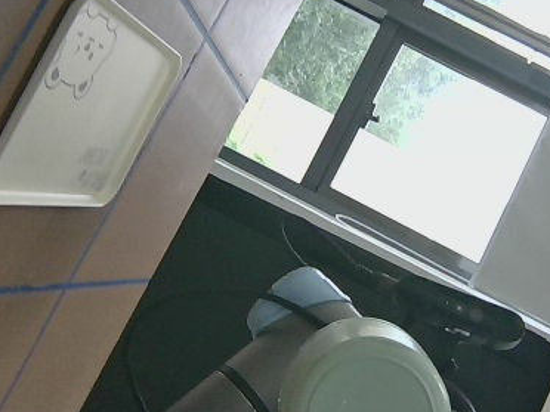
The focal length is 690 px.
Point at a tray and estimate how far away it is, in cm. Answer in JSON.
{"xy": [99, 89], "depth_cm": 75.6}
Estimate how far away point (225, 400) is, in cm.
54.8
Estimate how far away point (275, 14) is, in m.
1.288
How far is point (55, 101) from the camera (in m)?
0.676
